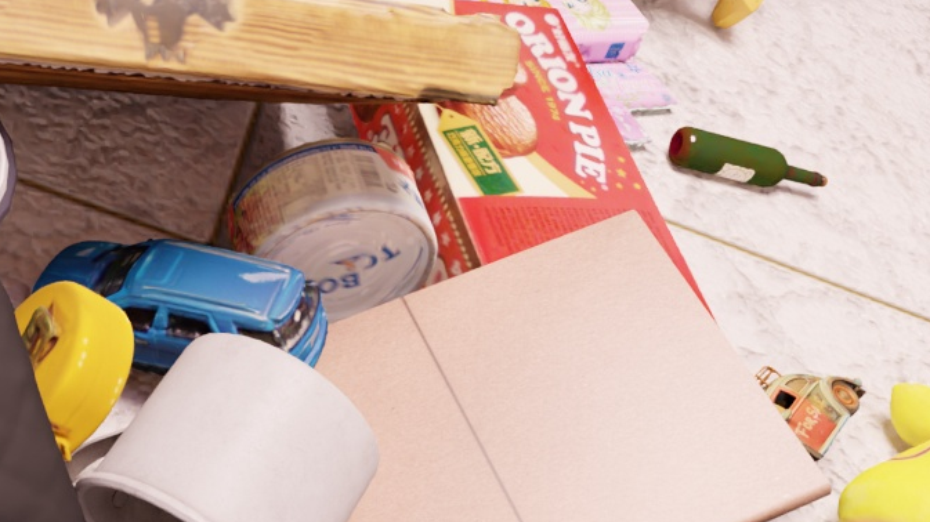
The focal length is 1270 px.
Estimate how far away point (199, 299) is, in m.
0.477
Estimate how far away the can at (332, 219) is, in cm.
54.5
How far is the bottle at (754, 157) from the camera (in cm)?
77.0
